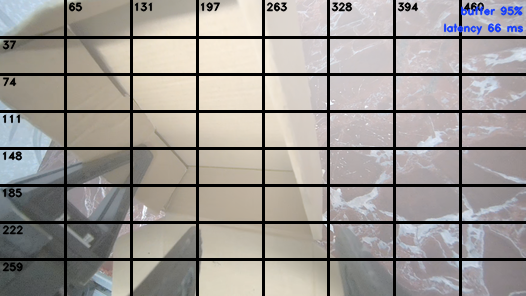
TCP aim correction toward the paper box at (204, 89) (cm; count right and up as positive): -4.1, +4.3
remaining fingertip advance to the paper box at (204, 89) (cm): 7.2
